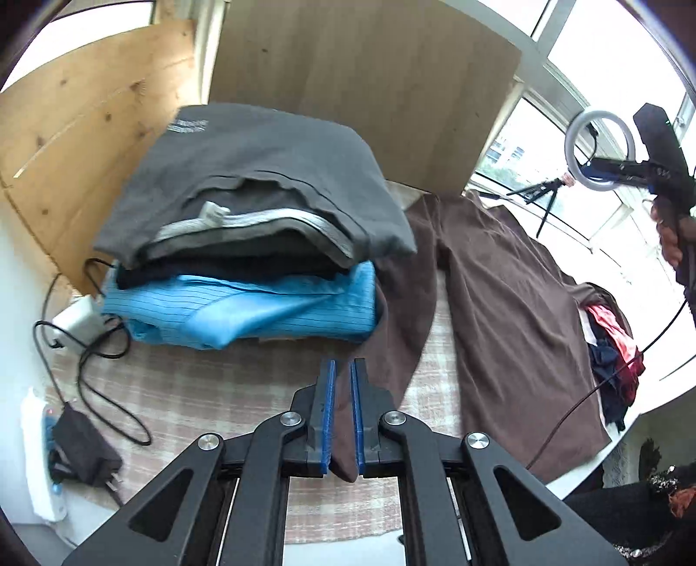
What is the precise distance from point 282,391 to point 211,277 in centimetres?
11.5

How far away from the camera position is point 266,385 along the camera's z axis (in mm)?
219

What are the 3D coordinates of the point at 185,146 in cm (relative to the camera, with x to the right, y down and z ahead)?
(-15.0, -13.7, 19.0)

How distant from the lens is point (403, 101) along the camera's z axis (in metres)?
0.36

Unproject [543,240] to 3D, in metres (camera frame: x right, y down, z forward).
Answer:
(0.502, -0.133, 0.533)

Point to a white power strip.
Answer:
(37, 461)

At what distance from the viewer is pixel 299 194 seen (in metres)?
0.17

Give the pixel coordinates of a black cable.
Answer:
[81, 361]

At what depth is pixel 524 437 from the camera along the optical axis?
24.3cm

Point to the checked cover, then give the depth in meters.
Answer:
[208, 392], 0.200 meters

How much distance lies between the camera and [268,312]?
0.17 metres

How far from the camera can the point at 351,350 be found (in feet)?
0.84

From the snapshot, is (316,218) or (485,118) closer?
(316,218)

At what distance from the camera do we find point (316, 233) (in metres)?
0.17

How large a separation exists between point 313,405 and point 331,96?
1.482 feet

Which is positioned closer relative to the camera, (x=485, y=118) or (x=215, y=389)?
(x=215, y=389)

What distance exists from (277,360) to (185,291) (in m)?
0.11

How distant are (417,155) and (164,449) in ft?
1.84

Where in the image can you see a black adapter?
[85,449]

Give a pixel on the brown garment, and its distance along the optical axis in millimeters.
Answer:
(501, 296), 361 millimeters

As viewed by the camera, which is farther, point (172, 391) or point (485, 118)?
point (485, 118)

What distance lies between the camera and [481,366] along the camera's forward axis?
0.927ft

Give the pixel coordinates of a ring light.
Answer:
[600, 150]
